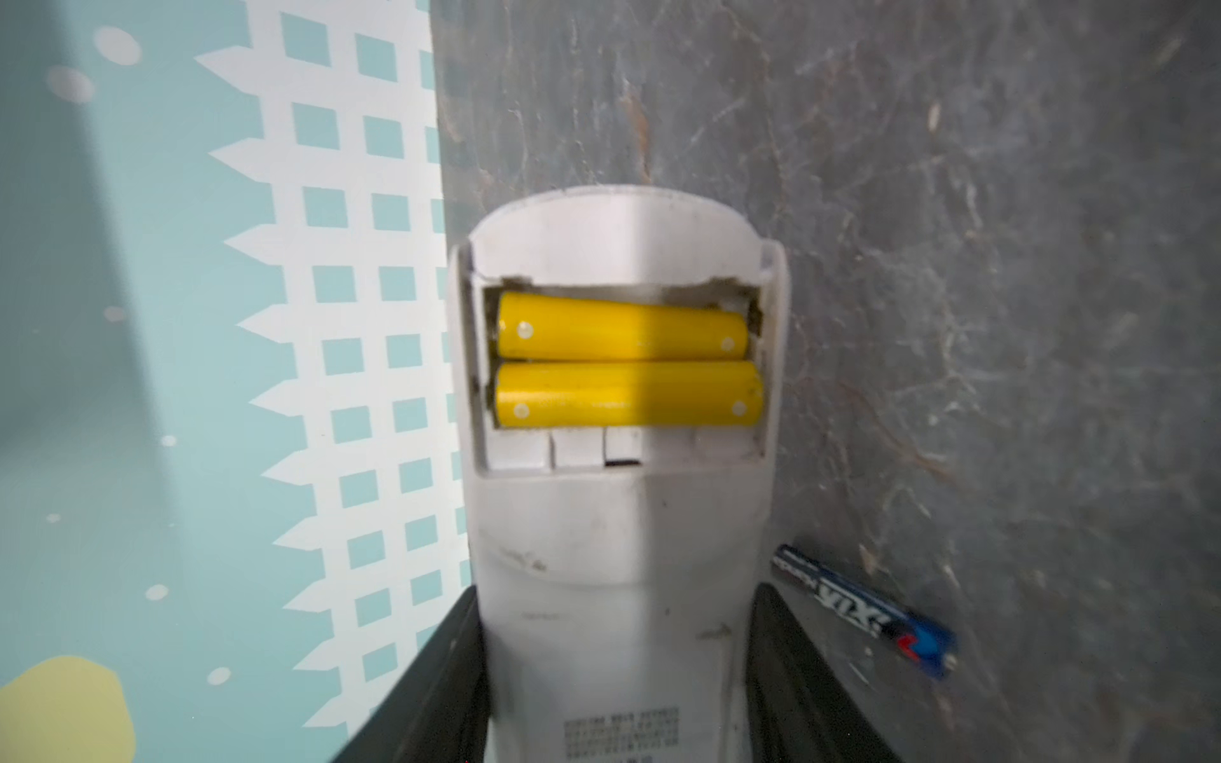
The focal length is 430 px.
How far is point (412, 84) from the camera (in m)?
0.39
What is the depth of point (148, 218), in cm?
30.9
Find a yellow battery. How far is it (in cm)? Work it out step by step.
Position in the image: (544, 327)
Edges: (498, 324), (747, 338)
Span in the image = sqrt((747 - 498)**2 + (338 - 324)**2) = 249 px
Real span ~ 4.2 cm
Depth = focal length * real span / span in the image = 430 * 4.2 / 249 = 7.3 cm
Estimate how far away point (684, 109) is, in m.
0.14
